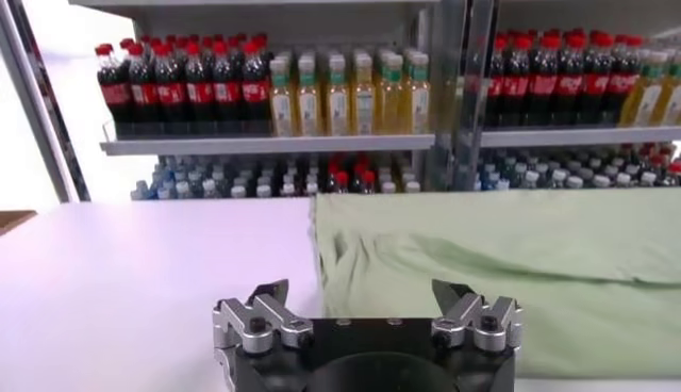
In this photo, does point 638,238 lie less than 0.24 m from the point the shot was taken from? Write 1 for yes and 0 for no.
0

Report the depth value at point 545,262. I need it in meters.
Somewhere near 0.32 m.

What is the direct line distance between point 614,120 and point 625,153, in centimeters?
Roughly 29 cm.

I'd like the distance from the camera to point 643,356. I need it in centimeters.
Its depth is about 23 cm.

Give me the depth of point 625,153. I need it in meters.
Somewhere near 1.17 m.

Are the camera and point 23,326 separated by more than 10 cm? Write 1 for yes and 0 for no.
1

